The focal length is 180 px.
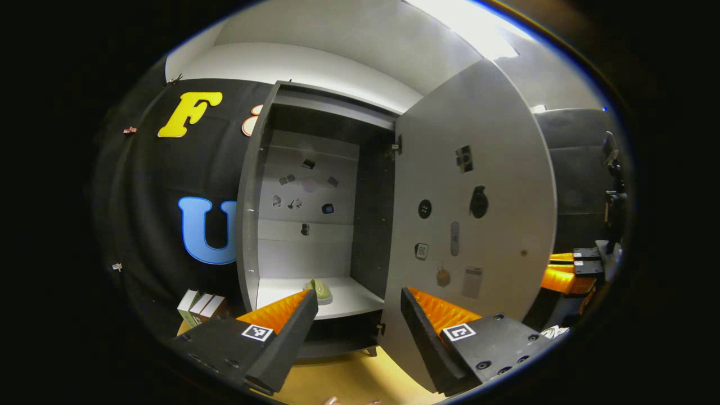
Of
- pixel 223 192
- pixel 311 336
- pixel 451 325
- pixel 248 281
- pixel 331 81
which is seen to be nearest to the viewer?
pixel 451 325

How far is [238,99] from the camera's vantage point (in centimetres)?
62.0

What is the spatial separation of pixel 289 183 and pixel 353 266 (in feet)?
1.403

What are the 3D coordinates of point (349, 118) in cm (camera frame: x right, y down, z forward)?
(-2.6, -27.4, 44.6)

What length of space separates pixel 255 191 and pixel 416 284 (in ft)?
1.566

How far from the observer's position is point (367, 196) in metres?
0.623

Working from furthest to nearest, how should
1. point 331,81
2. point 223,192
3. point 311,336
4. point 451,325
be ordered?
point 331,81
point 223,192
point 311,336
point 451,325

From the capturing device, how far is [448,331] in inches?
2.46

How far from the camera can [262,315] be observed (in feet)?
0.286

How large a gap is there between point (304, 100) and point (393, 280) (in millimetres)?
581

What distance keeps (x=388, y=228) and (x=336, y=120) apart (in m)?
0.383

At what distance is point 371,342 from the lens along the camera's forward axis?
43.4 centimetres

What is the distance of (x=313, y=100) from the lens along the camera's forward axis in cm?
39.6

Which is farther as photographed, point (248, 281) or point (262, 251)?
point (262, 251)

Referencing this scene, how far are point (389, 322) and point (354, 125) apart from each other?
2.162 ft

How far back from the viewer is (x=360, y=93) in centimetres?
121.7

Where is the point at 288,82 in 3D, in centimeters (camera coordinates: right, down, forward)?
(-18.7, -37.3, 34.7)

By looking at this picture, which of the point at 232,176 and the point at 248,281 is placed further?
the point at 232,176

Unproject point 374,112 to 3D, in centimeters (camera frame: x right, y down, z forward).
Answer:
(5.0, -31.8, 47.3)

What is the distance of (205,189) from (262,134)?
0.477m

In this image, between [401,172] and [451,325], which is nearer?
[451,325]

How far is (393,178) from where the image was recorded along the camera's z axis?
19.24 inches

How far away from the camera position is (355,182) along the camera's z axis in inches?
28.44
